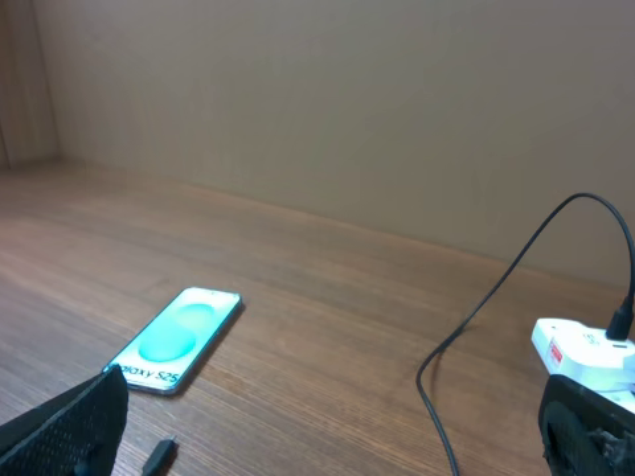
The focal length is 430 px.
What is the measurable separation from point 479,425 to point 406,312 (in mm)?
154

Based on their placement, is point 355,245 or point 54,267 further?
point 355,245

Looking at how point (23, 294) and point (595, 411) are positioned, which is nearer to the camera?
point (595, 411)

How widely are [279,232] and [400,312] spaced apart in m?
0.25

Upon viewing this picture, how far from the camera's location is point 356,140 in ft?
2.10

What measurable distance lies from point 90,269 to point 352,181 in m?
0.38

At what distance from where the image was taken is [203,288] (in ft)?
1.62

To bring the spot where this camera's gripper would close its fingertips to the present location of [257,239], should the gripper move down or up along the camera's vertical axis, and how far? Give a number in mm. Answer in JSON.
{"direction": "up", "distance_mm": 32}

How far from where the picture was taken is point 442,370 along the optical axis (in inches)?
15.05

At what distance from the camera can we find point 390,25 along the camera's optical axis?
0.56m

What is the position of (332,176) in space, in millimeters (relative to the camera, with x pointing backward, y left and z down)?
(-683, -25, -98)

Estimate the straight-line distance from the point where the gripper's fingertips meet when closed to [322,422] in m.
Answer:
0.26

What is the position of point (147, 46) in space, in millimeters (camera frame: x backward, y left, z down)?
(-773, 302, -341)

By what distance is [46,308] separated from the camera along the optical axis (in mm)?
447

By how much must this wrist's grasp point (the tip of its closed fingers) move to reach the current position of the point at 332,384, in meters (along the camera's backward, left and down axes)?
(-0.269, -0.010, 0.089)

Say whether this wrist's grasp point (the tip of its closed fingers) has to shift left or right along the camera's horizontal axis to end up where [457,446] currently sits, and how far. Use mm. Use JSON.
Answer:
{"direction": "right", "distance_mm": 99}

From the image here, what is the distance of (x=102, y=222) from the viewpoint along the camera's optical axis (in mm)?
652

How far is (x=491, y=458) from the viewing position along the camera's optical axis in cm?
30.1

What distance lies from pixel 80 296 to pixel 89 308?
0.03 meters

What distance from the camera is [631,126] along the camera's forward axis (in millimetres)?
470

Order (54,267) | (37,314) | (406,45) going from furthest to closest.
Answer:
(406,45) > (54,267) > (37,314)

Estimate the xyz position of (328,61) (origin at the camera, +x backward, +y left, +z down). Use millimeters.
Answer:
(-619, -17, -255)

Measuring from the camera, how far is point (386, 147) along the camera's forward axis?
62.1 centimetres

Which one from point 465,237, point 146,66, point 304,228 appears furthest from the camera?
point 146,66

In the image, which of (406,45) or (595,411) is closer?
(595,411)

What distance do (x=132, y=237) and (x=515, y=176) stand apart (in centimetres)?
52.7

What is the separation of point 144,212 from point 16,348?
34.0 cm
